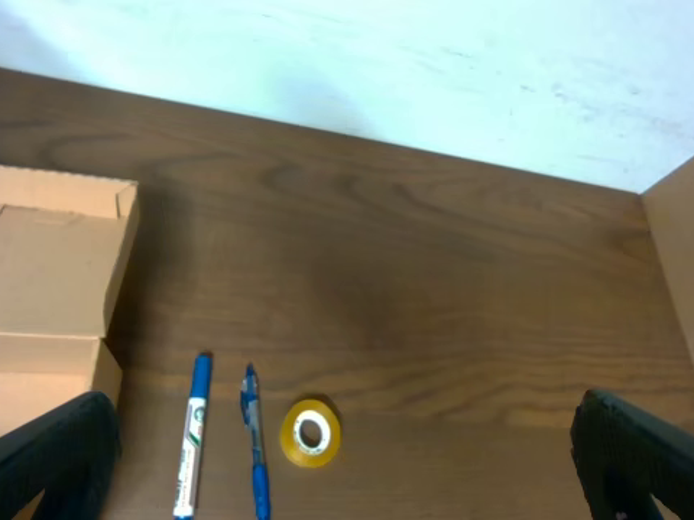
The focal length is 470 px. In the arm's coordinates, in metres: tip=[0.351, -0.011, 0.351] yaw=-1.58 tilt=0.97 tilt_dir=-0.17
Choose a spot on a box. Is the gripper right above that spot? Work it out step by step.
Box: at (9, 237)
Spot straight below the gripper: (246, 505)
Gap right in the picture ≈ -0.218 m
Gap up in the picture ≈ 0.189 m
Picture right, in the arm's axes = (cos(yaw), sin(yaw)) = (cos(-1.58), sin(-1.58)) = (-0.009, -1.000)
Picture up, in the arm's axes = (-sin(yaw), cos(yaw)) = (1.000, -0.009)
Move = gap right × picture right + gap up × picture up = -0.218 × (-0.009, -1.000) + 0.189 × (1.000, -0.009) = (0.191, 0.216) m
New position = tip + move = (0.351, -0.011) + (0.191, 0.216) = (0.542, 0.205) m
Length of the move = √(0.191² + 0.216²) = 0.288 m
Lined up (within 0.02 m)? 0.288 ≥ 0.02, so no
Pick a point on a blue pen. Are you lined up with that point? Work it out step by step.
Blue pen: at (190, 467)
Spot straight below the gripper: (246, 505)
Gap right in the picture ≈ -0.050 m
Gap up in the picture ≈ 0.028 m
Picture right, in the arm's axes = (cos(yaw), sin(yaw)) = (cos(-1.58), sin(-1.58)) = (-0.009, -1.000)
Picture up, in the arm's axes = (-sin(yaw), cos(yaw)) = (1.000, -0.009)
Move = gap right × picture right + gap up × picture up = -0.050 × (-0.009, -1.000) + 0.028 × (1.000, -0.009) = (0.028, 0.050) m
New position = tip + move = (0.351, -0.011) + (0.028, 0.050) = (0.379, 0.039) m
Length of the move = √(0.028² + 0.050²) = 0.057 m
Lined up (within 0.02 m)? 0.057 ≥ 0.02, so no
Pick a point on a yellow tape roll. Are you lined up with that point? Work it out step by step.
Yellow tape roll: at (308, 455)
Spot straight below the gripper: (246, 505)
Gap right in the picture ≈ 0.050 m
Gap up in the picture ≈ 0.040 m
Picture right, in the arm's axes = (cos(yaw), sin(yaw)) = (cos(-1.58), sin(-1.58)) = (-0.009, -1.000)
Picture up, in the arm's axes = (-sin(yaw), cos(yaw)) = (1.000, -0.009)
Move = gap right × picture right + gap up × picture up = 0.050 × (-0.009, -1.000) + 0.040 × (1.000, -0.009) = (0.040, -0.050) m
New position = tip + move = (0.351, -0.011) + (0.040, -0.050) = (0.391, -0.061) m
Length of the move = √(0.040² + (-0.050)²) = 0.064 m
Lined up (within 0.02 m)? 0.064 ≥ 0.02, so no
